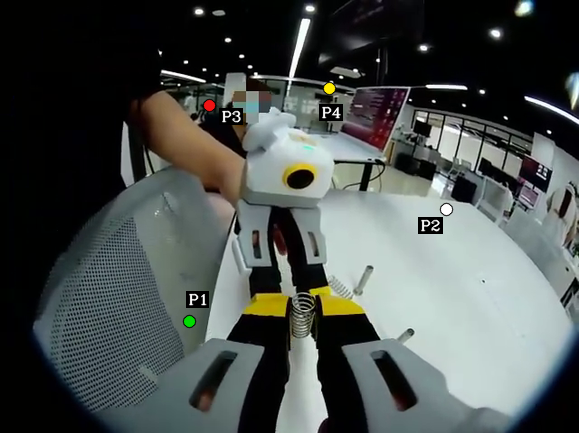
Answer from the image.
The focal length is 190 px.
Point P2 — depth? around 67.0 centimeters
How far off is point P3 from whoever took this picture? around 460.4 centimeters
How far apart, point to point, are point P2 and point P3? around 598.9 centimeters
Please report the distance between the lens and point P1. around 19.7 centimeters
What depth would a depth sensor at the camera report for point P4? around 494.7 centimeters
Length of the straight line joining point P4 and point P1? around 627.4 centimeters
